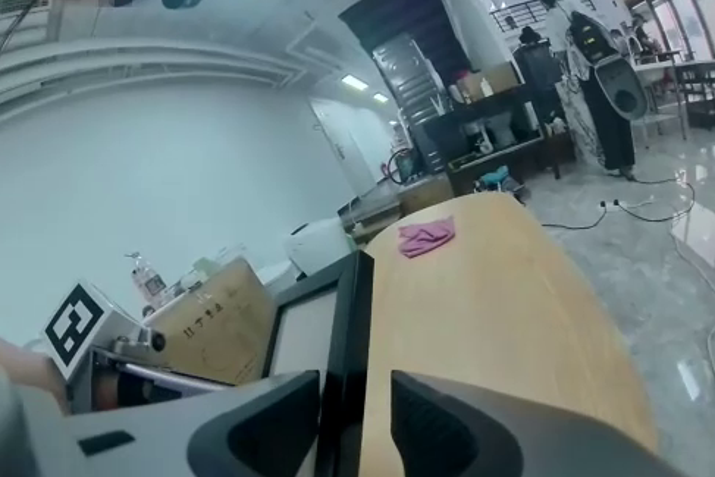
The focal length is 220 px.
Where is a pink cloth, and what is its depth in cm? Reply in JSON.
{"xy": [422, 237], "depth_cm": 56.8}
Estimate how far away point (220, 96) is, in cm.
187.9
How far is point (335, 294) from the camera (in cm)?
12.0
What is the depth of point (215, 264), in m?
1.06
